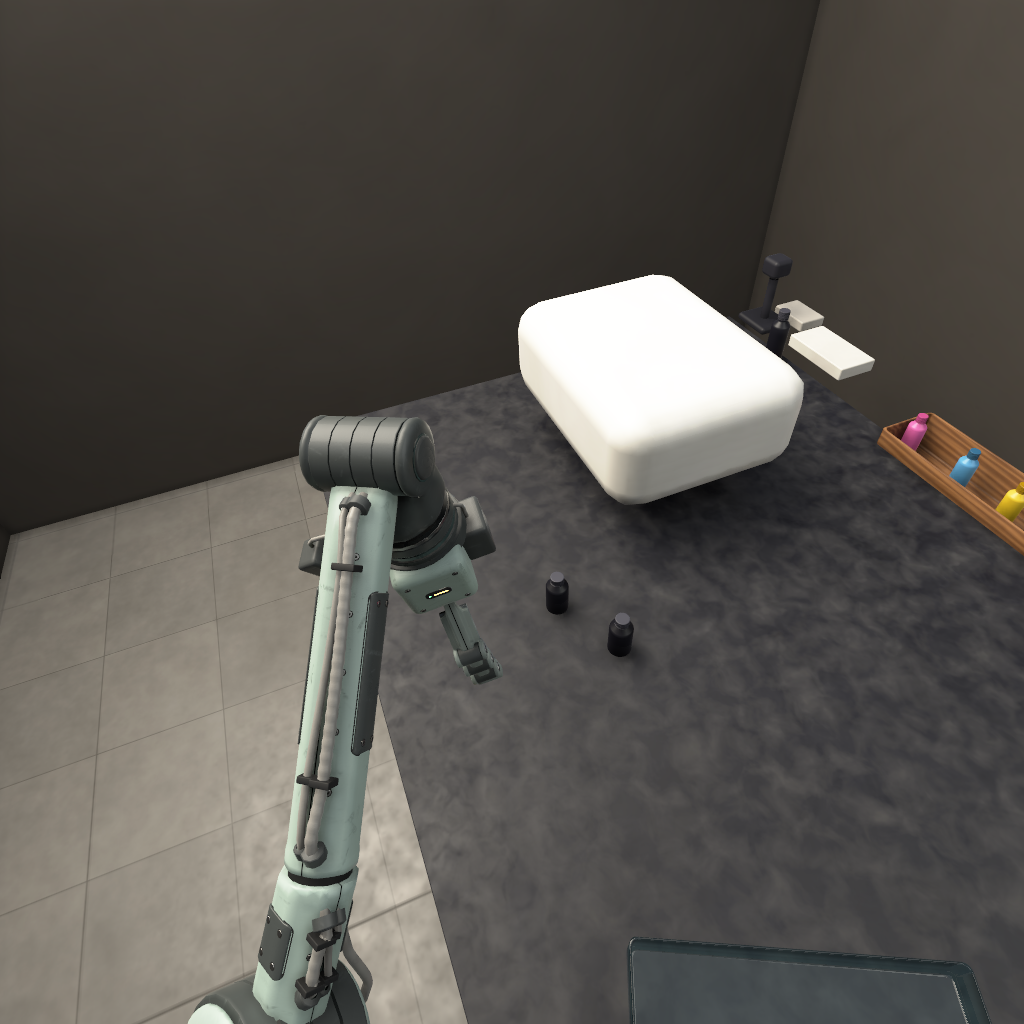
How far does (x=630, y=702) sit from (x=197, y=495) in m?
2.161

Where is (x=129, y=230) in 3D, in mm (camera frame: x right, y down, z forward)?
(-1176, -865, 1936)

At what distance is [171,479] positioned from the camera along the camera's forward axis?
254.2cm

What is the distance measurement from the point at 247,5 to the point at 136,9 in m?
0.275

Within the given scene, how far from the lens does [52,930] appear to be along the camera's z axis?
1.493 meters

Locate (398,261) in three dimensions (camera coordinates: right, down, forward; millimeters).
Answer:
(-416, -918, 2308)

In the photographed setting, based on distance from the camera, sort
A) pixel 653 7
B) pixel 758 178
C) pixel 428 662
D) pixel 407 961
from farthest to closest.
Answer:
pixel 758 178
pixel 653 7
pixel 407 961
pixel 428 662

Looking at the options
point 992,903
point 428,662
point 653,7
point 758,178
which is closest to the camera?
point 992,903

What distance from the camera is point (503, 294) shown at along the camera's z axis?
100.56 inches

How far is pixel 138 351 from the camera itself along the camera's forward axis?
7.139 feet

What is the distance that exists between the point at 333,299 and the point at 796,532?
1818 millimetres

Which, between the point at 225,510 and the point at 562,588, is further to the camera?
the point at 225,510

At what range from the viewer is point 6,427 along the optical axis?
217.8cm

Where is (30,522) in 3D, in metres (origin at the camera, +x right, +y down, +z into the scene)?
(-1.863, 0.041, 2.438)

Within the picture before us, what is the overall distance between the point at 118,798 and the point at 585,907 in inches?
58.73

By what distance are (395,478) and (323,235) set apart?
2.111 meters

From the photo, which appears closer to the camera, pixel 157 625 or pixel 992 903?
pixel 992 903

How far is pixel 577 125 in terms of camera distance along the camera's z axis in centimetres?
222.9

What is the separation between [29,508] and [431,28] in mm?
2207

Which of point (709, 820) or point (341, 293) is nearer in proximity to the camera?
point (709, 820)

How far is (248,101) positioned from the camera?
1.838 m

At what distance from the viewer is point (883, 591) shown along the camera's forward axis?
3.674 feet

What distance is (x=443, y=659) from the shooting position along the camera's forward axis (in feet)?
3.508
